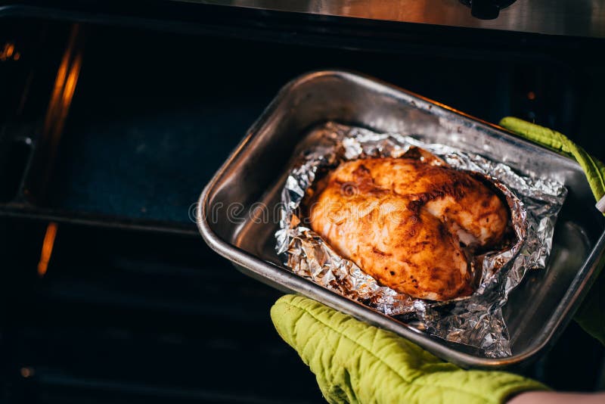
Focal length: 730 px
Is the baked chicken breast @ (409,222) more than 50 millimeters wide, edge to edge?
Yes

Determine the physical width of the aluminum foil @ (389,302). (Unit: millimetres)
~146 millimeters

